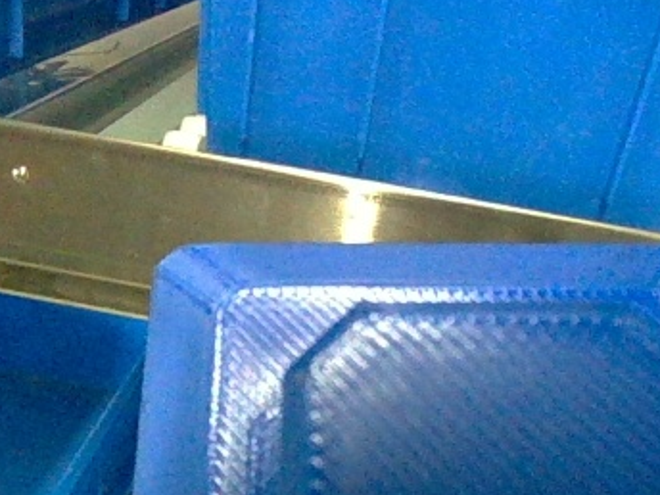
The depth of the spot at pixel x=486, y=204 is 13.7 in.
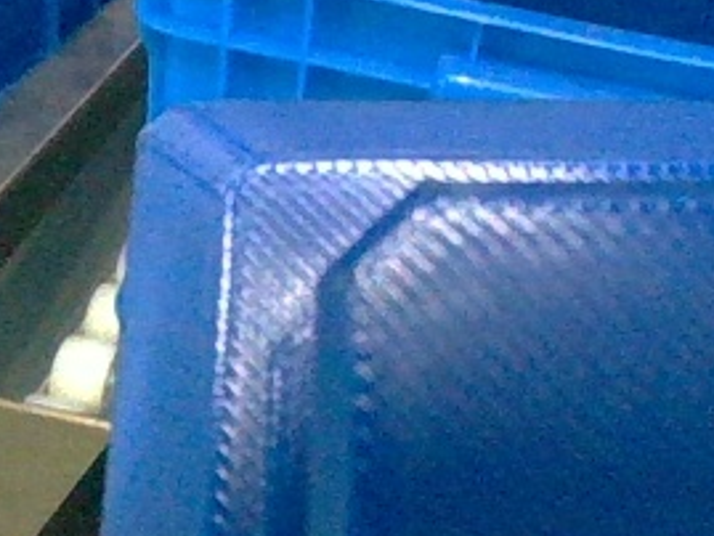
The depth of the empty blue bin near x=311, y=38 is 13.5 in.
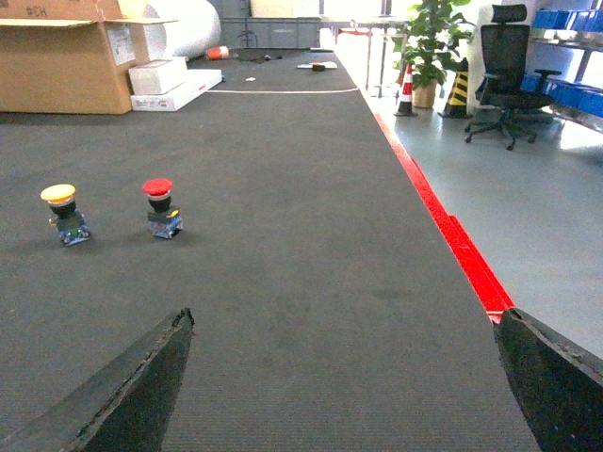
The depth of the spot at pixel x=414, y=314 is 16.3 in.
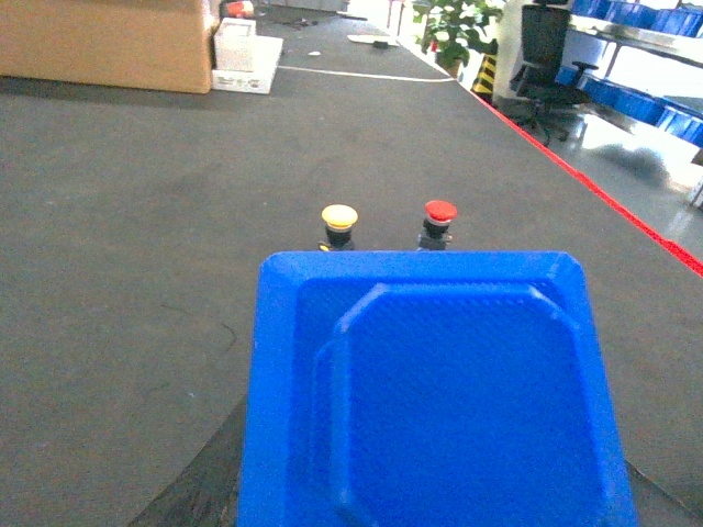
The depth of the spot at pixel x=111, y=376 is 15.4 in.
